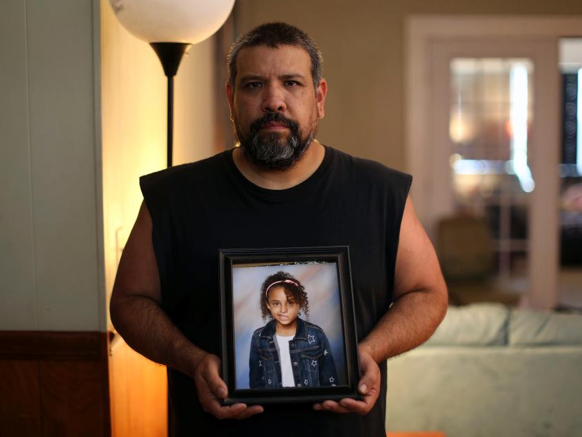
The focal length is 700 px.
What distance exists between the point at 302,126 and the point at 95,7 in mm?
747

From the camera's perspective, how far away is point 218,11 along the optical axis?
1843mm

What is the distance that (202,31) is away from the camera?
1.88 m

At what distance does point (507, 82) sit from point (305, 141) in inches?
177

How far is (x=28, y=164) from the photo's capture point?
1.80 meters

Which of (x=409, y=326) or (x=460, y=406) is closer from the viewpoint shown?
(x=409, y=326)

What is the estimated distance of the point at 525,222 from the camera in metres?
5.57

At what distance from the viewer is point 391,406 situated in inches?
96.2

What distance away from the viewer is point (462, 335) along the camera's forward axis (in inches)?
93.5

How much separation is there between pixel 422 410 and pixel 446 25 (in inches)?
141

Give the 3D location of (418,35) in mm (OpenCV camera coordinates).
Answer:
(946, -1353, 5219)

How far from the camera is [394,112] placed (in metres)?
5.24

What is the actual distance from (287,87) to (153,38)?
662mm

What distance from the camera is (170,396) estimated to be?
4.79ft

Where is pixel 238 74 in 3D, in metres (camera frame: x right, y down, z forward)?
(-0.10, -0.28, 1.38)

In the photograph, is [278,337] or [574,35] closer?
[278,337]

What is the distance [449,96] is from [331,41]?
1014mm

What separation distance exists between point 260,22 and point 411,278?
400 centimetres

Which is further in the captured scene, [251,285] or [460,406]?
[460,406]

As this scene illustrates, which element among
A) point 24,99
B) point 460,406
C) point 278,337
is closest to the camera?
point 278,337

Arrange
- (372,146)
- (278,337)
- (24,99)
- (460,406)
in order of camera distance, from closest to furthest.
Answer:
1. (278,337)
2. (24,99)
3. (460,406)
4. (372,146)

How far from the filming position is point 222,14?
187cm

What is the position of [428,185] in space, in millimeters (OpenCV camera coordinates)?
(1053, -254, 5403)
